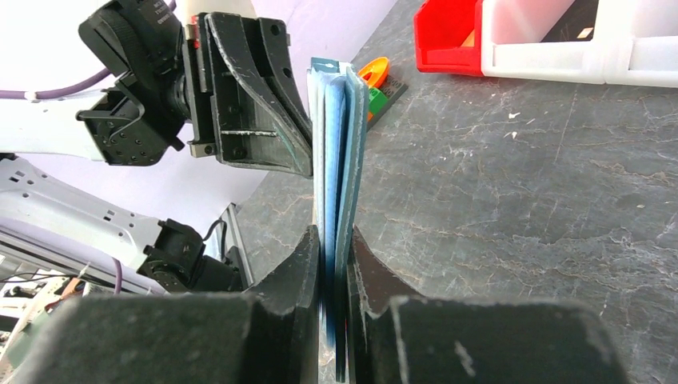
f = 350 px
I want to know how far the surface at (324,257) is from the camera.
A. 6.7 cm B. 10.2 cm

B

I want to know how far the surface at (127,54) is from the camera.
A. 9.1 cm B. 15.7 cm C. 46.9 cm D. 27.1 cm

D

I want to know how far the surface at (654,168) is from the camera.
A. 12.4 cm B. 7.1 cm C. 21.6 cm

C

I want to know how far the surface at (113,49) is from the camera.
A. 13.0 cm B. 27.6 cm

B

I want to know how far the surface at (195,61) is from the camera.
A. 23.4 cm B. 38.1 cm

A

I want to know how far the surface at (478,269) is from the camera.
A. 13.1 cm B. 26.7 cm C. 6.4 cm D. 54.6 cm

B

